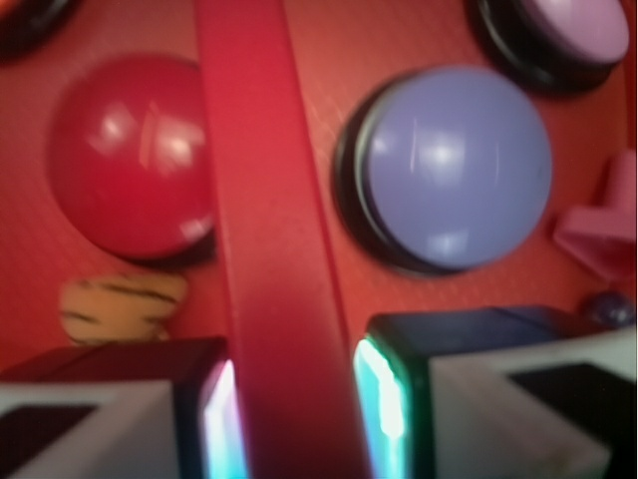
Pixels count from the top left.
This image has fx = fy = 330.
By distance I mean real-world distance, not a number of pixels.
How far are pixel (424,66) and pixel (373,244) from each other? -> ~8.6 cm
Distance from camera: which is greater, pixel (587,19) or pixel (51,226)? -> Pixel (51,226)
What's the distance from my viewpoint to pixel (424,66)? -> ~14.6 cm
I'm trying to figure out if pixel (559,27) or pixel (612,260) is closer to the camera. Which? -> Pixel (559,27)
